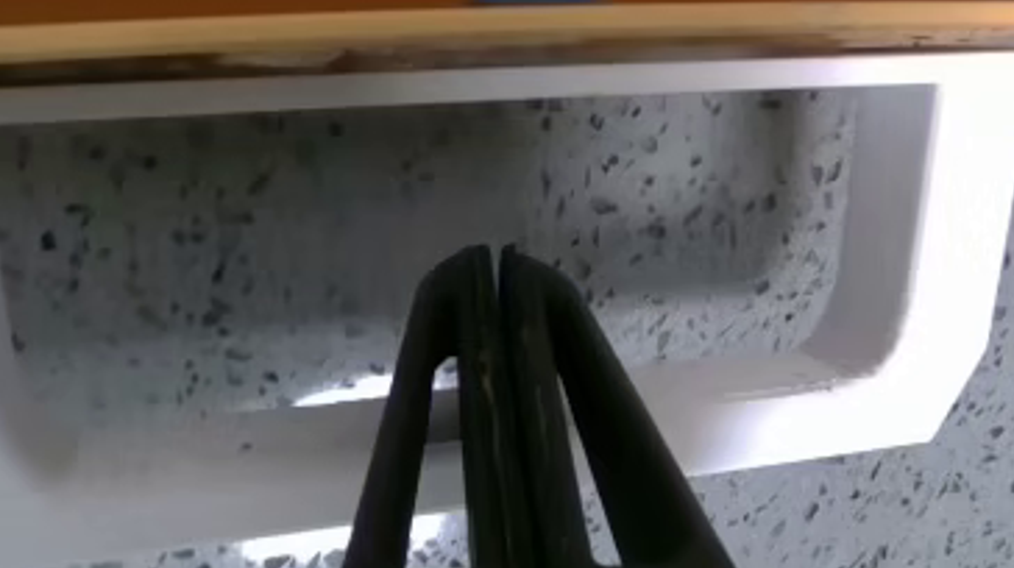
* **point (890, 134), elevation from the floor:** 3.7 cm
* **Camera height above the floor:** 14.1 cm
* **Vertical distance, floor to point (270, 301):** 0.0 cm
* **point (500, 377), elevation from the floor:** 5.5 cm
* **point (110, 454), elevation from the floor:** 3.1 cm
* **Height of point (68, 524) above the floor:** 3.5 cm
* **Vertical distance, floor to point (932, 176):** 4.3 cm
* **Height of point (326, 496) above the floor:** 3.7 cm
